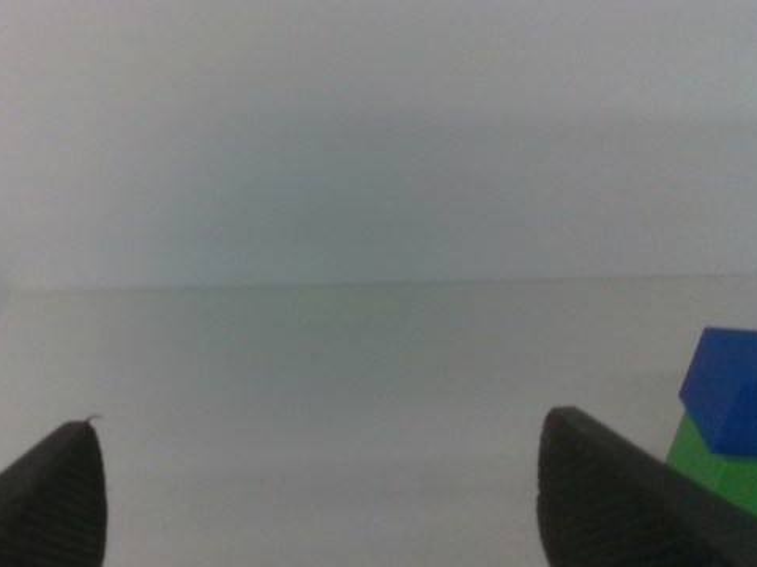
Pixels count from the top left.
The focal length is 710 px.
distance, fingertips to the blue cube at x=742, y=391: 33 cm
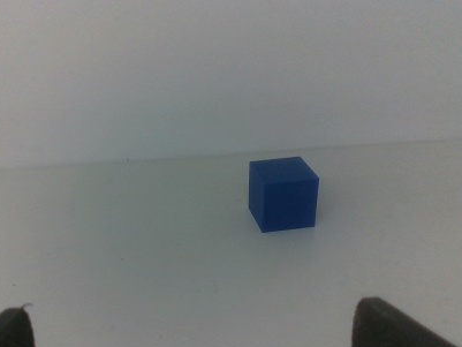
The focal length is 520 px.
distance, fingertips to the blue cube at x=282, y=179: 35 cm
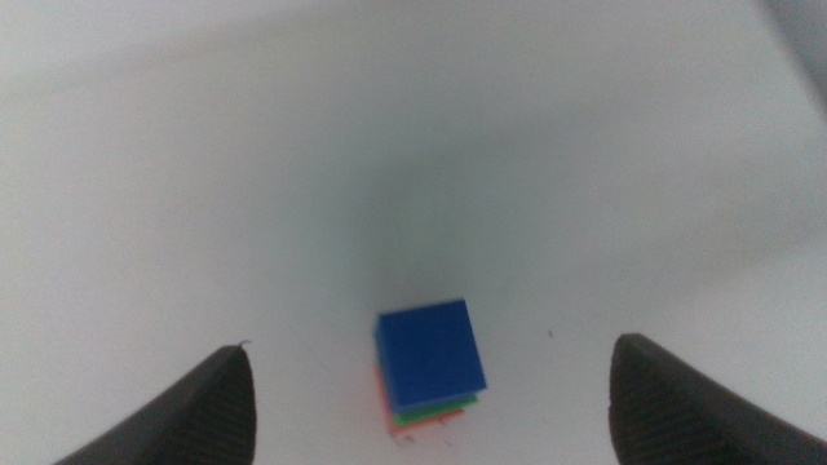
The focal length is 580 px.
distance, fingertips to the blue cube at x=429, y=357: 19 cm
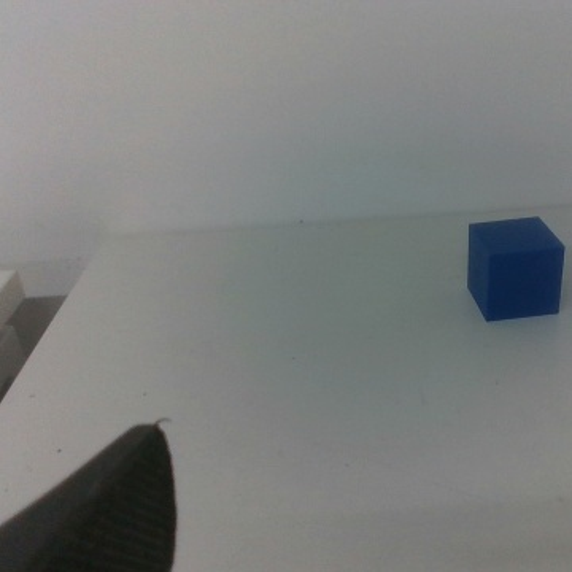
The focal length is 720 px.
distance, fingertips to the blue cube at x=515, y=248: 35 cm
